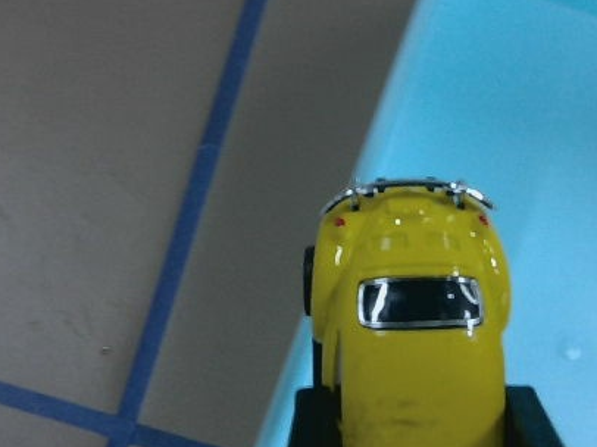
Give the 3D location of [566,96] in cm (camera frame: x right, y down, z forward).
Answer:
(12.4, -5.9, 30.2)

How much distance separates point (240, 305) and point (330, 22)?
13.8cm

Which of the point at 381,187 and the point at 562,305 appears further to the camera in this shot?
the point at 562,305

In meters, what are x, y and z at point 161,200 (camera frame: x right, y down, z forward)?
(-0.064, -0.011, 0.325)

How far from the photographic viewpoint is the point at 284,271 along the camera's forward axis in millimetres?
321

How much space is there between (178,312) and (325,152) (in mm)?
101

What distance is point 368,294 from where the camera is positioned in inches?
5.58

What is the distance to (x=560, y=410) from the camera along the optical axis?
0.310 meters

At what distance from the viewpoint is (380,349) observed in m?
0.139

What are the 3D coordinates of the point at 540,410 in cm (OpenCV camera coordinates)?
(5.1, 4.0, 14.3)

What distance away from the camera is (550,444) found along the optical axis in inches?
5.03

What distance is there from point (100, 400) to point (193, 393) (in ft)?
0.142

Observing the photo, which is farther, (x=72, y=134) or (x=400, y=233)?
(x=72, y=134)

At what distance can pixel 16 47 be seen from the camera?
32.7 cm

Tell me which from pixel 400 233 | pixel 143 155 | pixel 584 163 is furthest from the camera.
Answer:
pixel 143 155

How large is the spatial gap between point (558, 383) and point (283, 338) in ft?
0.424

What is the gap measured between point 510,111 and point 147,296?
190 millimetres

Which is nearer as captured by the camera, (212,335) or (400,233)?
(400,233)

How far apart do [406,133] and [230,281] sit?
0.107m

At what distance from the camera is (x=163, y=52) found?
1.051 ft

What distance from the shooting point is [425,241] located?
5.75 inches

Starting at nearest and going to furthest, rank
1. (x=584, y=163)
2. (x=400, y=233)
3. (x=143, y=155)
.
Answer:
1. (x=400, y=233)
2. (x=584, y=163)
3. (x=143, y=155)

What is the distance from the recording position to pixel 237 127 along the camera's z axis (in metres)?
0.319
